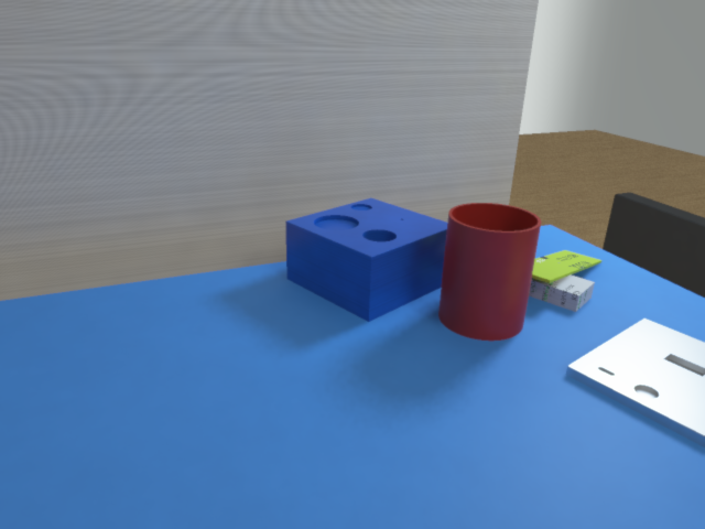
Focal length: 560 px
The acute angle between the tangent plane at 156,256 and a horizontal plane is 90°.
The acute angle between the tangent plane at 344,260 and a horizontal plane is 90°.
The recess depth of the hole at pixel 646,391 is 0.5 cm.
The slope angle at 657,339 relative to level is 0°.
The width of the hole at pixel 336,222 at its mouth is 5.2 cm.
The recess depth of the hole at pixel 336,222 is 0.6 cm.
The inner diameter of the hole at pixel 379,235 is 3.7 cm.
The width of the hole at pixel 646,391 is 2.0 cm.
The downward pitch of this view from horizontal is 24°.
